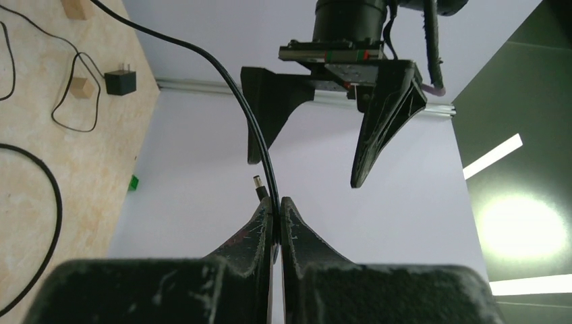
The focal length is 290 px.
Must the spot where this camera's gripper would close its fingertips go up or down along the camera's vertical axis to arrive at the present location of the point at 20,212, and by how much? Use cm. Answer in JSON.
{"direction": "down", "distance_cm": 4.8}

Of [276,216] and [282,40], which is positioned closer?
[276,216]

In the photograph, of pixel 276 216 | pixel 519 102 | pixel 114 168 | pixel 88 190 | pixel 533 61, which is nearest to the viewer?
pixel 276 216

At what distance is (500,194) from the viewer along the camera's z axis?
135.1cm

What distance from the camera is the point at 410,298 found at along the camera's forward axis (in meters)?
0.032

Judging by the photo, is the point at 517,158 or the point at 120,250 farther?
the point at 517,158

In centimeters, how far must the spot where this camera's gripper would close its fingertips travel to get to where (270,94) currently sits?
12.5

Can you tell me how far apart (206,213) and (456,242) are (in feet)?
2.187

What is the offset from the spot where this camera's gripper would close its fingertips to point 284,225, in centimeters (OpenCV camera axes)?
(0.3, 0.2, -4.3)

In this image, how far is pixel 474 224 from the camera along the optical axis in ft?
2.636

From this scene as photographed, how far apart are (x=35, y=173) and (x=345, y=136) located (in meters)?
0.729

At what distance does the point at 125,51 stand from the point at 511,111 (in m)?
1.775

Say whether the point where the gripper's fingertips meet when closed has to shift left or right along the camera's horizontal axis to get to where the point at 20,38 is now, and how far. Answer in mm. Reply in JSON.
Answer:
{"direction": "left", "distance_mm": 351}

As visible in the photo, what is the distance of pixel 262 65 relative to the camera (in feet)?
2.776

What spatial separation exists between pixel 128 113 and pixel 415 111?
0.668 metres

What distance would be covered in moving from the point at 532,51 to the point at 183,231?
214.3 centimetres

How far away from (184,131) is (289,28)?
1.348 ft

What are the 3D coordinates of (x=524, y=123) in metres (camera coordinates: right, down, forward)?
(1.236, -0.212, 1.496)

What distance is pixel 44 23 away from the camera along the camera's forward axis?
1.386 ft

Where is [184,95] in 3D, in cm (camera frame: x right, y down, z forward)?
(-31.9, -21.4, 91.1)

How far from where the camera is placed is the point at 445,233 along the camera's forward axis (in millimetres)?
782

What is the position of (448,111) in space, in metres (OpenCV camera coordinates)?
(0.524, -0.169, 0.937)

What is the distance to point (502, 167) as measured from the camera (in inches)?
55.53

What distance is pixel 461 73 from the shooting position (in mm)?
844

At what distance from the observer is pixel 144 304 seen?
0.031 meters

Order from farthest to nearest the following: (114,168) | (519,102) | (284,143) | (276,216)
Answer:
(519,102), (284,143), (114,168), (276,216)

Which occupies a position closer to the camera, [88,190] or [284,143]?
[88,190]
